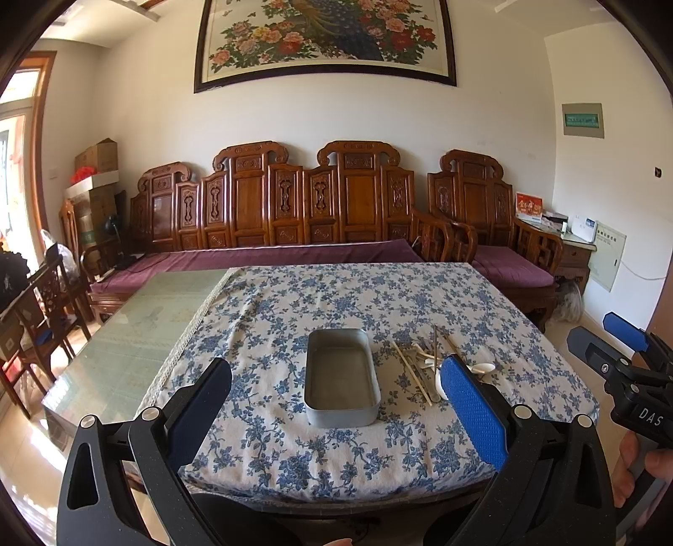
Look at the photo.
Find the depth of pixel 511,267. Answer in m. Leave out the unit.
1.19
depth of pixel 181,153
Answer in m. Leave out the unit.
1.43
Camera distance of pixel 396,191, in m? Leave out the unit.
1.53
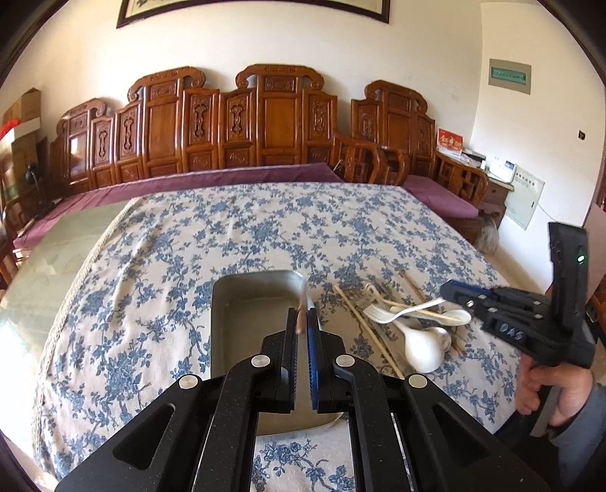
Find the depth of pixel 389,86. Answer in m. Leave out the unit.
1.17
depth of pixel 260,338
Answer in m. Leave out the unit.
0.29
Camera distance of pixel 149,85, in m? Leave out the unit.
0.87
